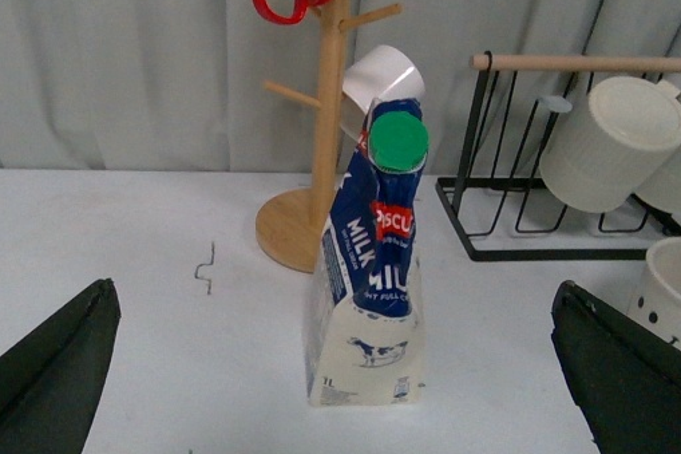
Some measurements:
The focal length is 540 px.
Robot, how far forward along the approach axis is the cup near [678, 299] from your fingertips in centimeters? -> 17.5
What is the distance that the fingertips are from the milk near [371, 285] in centimeters? -> 16.3
For the next grasp on the cup near [678, 299], shift left or shift right? -> right
What is the vertical displacement of the cup near [678, 299] from the gripper axis in the end effector's frame in centimeters? -> 17.0 down
